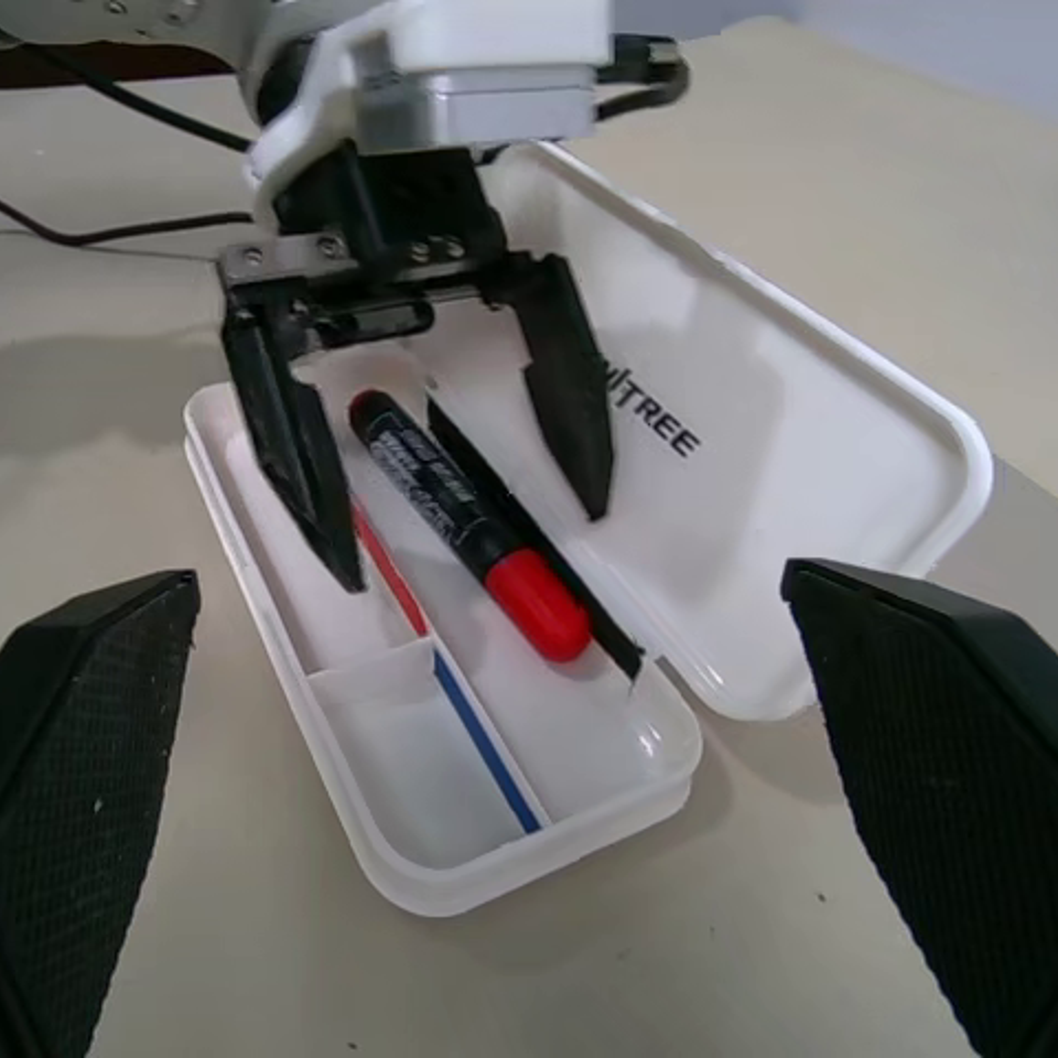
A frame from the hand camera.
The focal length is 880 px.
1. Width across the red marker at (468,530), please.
1.7 centimetres
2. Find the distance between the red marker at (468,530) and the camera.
25.5 centimetres
